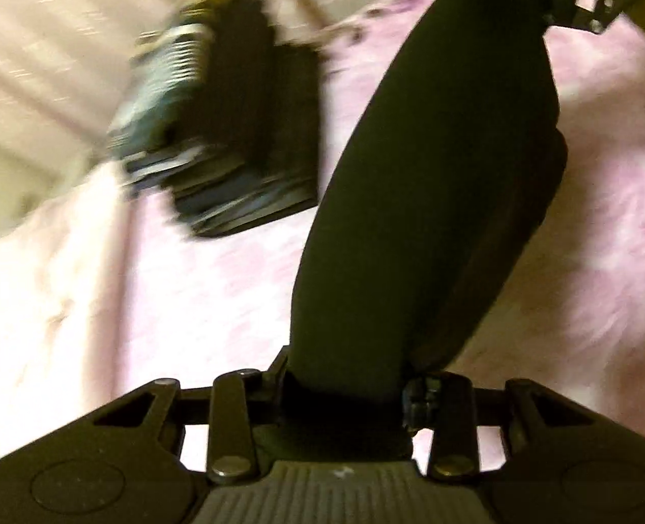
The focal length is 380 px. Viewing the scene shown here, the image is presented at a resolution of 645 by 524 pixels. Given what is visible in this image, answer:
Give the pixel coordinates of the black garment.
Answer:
[432, 185]

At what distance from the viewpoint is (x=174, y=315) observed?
0.66 m

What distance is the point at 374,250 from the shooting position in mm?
105

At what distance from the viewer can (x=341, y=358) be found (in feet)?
0.35

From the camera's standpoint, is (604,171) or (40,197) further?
(40,197)

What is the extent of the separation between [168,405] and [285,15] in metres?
1.41

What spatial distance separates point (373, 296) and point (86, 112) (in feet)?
5.99

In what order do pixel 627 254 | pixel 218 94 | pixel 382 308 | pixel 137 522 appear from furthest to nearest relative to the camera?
pixel 218 94 > pixel 627 254 > pixel 382 308 > pixel 137 522

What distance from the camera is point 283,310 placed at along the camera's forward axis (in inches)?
20.10

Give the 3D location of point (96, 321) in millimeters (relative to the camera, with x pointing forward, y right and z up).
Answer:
(721, -499, -125)

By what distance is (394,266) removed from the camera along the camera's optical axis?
0.343 feet

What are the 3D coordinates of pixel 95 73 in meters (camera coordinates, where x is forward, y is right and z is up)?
(1.228, -0.958, 0.782)

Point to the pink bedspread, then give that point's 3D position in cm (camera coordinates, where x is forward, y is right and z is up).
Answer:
[631, 195], at (28.1, 30.4, 6.9)

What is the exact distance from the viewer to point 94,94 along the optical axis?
4.329ft

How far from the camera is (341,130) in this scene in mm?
554

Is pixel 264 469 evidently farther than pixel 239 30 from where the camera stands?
No

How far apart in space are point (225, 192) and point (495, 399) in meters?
0.48

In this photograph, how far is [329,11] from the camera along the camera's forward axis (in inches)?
45.28

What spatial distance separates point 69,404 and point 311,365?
0.81 m
